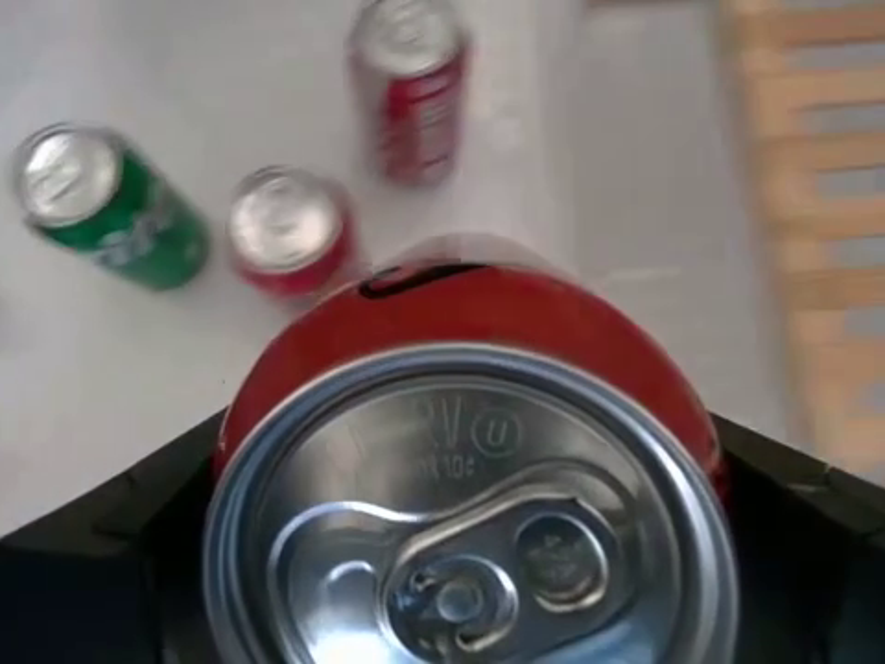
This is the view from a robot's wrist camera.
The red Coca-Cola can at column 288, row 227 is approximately 0.059 m in width.
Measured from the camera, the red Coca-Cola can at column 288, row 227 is 0.277 m away.
